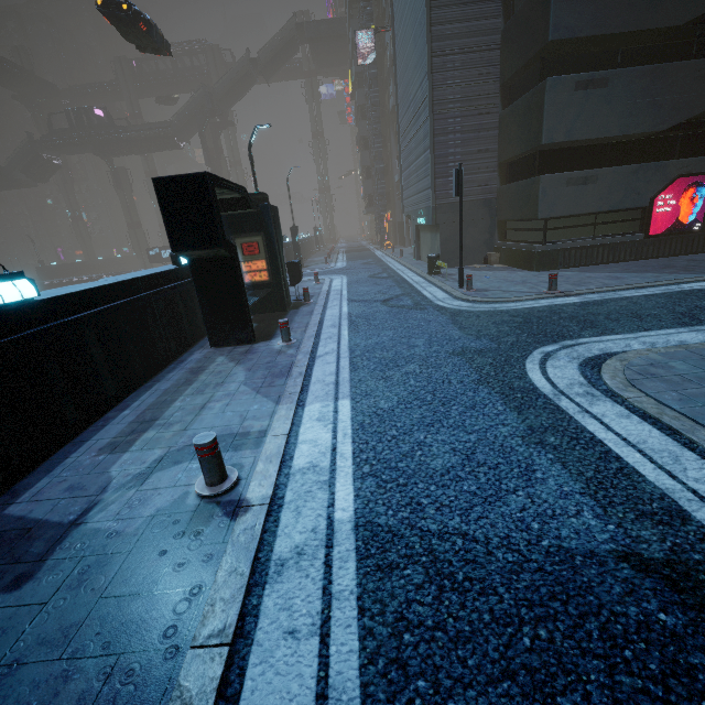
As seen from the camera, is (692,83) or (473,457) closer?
(473,457)

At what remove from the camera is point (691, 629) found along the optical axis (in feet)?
6.98

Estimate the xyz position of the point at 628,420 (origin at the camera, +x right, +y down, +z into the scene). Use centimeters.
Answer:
(328, 81, 420)

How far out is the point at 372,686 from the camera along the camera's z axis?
203cm

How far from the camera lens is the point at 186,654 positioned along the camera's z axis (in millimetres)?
2279

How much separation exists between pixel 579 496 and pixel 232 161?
2916 inches

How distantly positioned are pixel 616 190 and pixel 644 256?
2.94m

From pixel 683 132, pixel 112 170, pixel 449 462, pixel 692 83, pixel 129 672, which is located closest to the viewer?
pixel 129 672

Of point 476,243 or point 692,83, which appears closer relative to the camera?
point 692,83

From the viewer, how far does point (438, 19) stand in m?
14.6

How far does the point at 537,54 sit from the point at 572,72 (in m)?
1.67

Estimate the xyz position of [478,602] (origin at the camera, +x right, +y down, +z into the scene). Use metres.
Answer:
(0.86, 1.71, 2.41)

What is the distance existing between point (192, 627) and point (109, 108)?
96.8 m

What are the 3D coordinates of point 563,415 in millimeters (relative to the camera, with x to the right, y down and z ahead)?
(2642, 793, 4414)

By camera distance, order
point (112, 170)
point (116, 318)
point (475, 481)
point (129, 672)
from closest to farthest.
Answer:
1. point (129, 672)
2. point (475, 481)
3. point (116, 318)
4. point (112, 170)

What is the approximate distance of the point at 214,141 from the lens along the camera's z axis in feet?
172

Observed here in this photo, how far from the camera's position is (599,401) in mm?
4645

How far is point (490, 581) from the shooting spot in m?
2.54

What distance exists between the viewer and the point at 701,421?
12.9 ft

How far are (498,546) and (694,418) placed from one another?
10.1ft

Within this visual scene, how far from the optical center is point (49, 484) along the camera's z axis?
13.9ft

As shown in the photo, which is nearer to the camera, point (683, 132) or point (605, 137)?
point (605, 137)

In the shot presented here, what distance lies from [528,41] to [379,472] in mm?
16716
